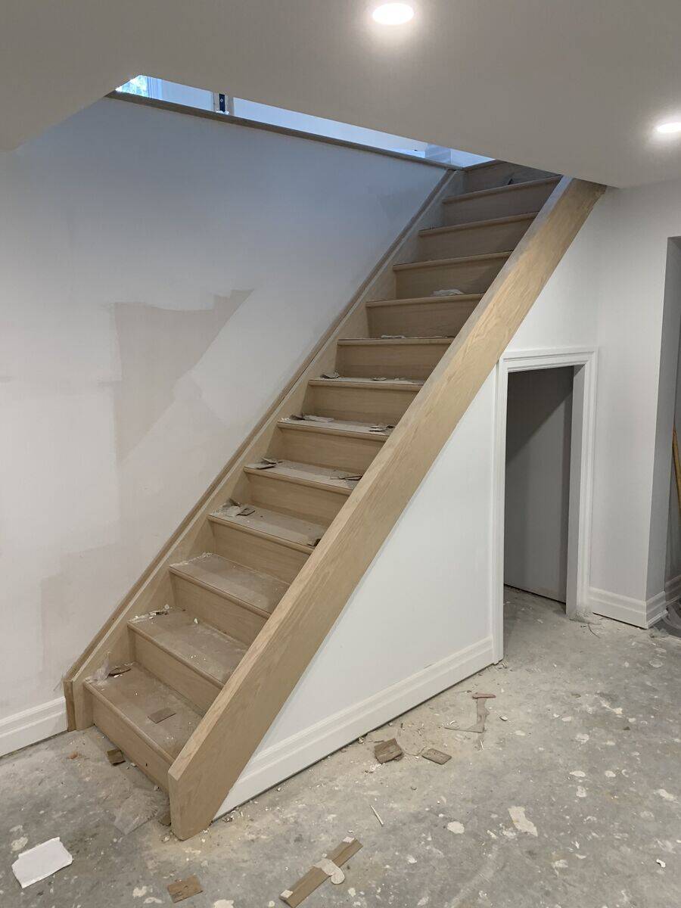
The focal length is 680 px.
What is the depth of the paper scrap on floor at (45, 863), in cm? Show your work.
Opposite edges: (14, 876), (67, 849)
Physical size ≈ 18.6 cm
Size in pixels = √((67 - 14)² + (876 - 849)²) = 59 px
Distance from the camera = focal length · physical size / size in pixels = 680 · 18.6 / 59 = 214.4 cm
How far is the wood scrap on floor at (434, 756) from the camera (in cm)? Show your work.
Opposite edges: (422, 751), (449, 761)
Physical size ≈ 10.8 cm
Size in pixels = √((449 - 422)² + (761 - 751)²) = 29 px
Distance from the camera = focal length · physical size / size in pixels = 680 · 10.8 / 29 = 253.2 cm
